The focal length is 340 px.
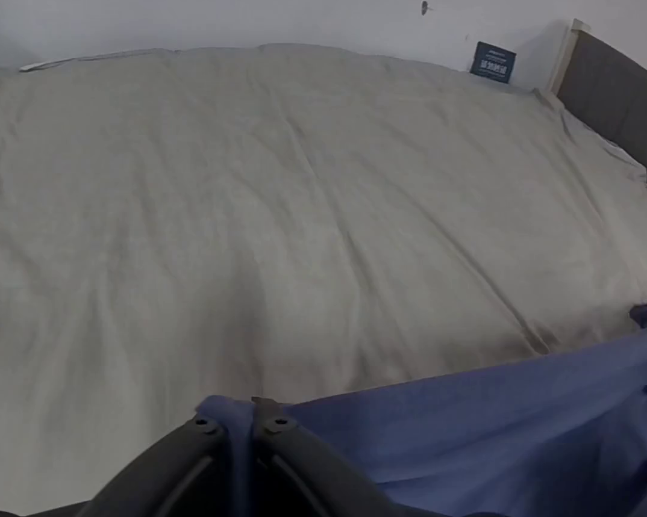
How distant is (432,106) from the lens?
663 mm

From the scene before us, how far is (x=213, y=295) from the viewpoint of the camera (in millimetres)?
283

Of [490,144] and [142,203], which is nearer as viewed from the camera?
[142,203]

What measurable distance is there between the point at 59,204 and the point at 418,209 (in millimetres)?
434

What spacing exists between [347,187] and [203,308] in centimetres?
23.0

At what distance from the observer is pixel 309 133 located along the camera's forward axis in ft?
1.589

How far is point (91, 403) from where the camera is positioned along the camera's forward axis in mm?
201

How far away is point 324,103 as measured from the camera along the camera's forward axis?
0.570m

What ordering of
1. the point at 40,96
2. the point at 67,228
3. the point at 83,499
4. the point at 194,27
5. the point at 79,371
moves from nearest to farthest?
1. the point at 83,499
2. the point at 79,371
3. the point at 67,228
4. the point at 40,96
5. the point at 194,27

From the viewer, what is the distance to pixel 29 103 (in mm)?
473

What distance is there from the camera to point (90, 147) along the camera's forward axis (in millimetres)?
392

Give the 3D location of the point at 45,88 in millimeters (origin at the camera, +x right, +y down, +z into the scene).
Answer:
(-595, -392, 522)

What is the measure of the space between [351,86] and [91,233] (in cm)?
57.2

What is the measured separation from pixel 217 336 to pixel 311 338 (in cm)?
7.6

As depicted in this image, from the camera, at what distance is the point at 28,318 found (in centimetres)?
22.4

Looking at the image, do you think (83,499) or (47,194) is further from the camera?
(47,194)

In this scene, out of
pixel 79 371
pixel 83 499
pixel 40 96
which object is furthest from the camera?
pixel 40 96

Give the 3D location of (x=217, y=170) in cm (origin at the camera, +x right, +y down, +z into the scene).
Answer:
(-12.5, -10.7, 39.0)

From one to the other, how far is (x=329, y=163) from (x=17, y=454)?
45.9cm

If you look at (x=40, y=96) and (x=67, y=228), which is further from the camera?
(x=40, y=96)

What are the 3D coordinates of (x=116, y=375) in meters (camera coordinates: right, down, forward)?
(-0.154, 0.094, 0.220)

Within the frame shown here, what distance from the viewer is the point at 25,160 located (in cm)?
35.3

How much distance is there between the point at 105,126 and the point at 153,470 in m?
0.539
